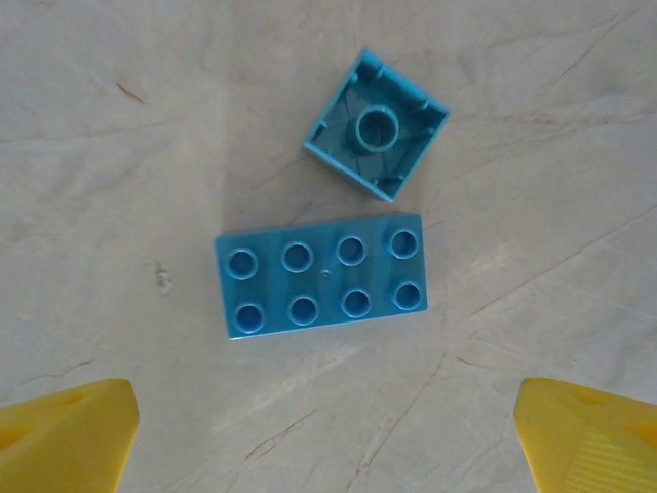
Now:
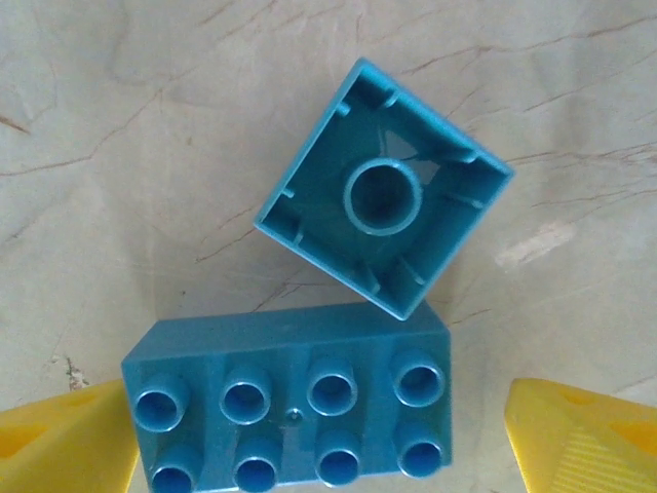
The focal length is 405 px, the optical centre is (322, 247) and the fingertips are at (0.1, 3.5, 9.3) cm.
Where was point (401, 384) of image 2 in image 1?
[393, 245]
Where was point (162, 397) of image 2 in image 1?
[245, 256]
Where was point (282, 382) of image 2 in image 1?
[318, 250]
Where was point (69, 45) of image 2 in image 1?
[176, 48]
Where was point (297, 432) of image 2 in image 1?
[327, 287]
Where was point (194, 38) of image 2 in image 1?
[253, 44]
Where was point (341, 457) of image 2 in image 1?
[358, 297]
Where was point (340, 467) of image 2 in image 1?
[357, 303]
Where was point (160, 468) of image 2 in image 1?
[241, 307]
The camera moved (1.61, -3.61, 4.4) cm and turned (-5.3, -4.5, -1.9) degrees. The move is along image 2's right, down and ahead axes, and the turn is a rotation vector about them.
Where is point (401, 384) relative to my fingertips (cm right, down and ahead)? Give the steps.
In image 1: (393, 245)
Lens distortion: small
Without the rotation = (393, 245) rotated by (5.3, 4.5, 1.9) degrees = (427, 210)
Disparity in y = 210 - 384 = -174 px
Pixels from centre = 210 - 247 = -37 px
Depth = (focal length · move down - pixels from centre · move ahead) / disparity = (405 · (-3.61) - (-37) · 4.4) / (-174) = (-1462.05 - (-162.8)) / (-174) = -1299.25 / (-174) = 7.5 cm
Right of the camera = (x - centre x) · depth / focal length = (401 - 322) · 7.5 / 405 = 1.5 cm
Down from the camera = (y - centre y) · depth / focal length = (384 - 247) · 7.5 / 405 = 2.5 cm
From the fingertips = (right, down, depth) - fingertips = (1.5, 2.5, 7.5) - (0.1, 3.5, 9.3) = (1.4, -1.0, -1.8) cm
Between the fingers? maybe
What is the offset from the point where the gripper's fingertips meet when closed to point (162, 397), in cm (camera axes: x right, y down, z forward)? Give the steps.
In image 1: (245, 256)
Lens distortion: small
Without the rotation = (245, 256) rotated by (5.3, 4.5, 1.9) degrees = (278, 217)
Disparity in y = 217 - 397 = -180 px
Pixels from centre = 217 - 247 = -30 px
Depth = (focal length · move down - pixels from centre · move ahead) / disparity = (405 · (-3.61) - (-30) · 4.4) / (-180) = (-1462.05 - (-132)) / (-180) = -1330.05 / (-180) = 7.4 cm
Right of the camera = (x - centre x) · depth / focal length = (162 - 322) · 7.4 / 405 = -2.9 cm
Down from the camera = (y - centre y) · depth / focal length = (397 - 247) · 7.4 / 405 = 2.7 cm
From the fingertips = (right, down, depth) - fingertips = (-2.9, 2.7, 7.4) - (0.1, 3.5, 9.3) = (-3.0, -0.8, -1.9) cm
Between the fingers? maybe
